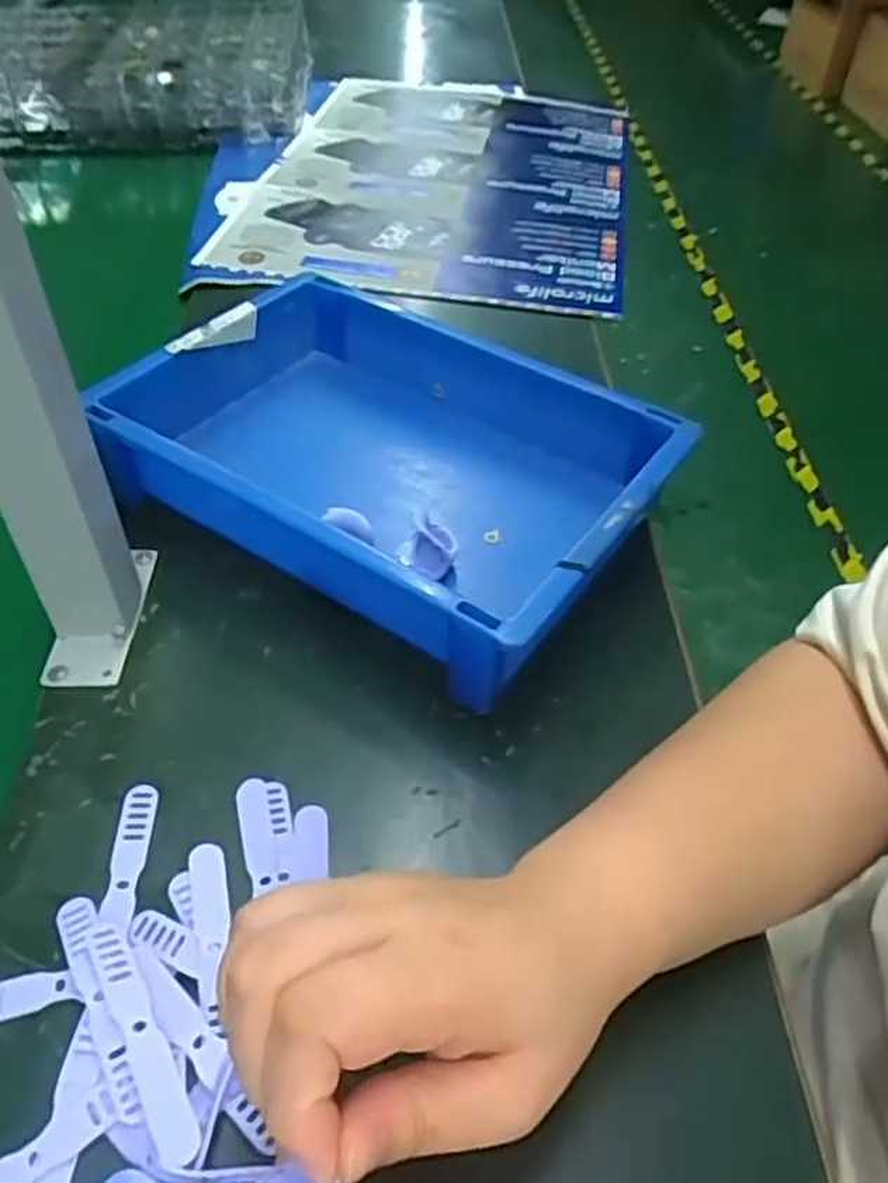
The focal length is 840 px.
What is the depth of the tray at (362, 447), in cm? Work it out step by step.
Endpoints: (89, 388), (534, 650)
True span ≈ 30.5 cm
Span in pixels = √((534 - 89)² + (650 - 388)²) = 516 px
Distance = focal length × true span / span in pixels = 840 × 30.5 / 516 = 49.7 cm
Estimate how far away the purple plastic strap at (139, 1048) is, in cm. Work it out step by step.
Endpoints: (75, 898), (182, 1167)
True span ≈ 10.8 cm
Span in pixels = √((182 - 75)² + (1167 - 898)²) = 289 px
Distance = focal length × true span / span in pixels = 840 × 10.8 / 289 = 31.4 cm
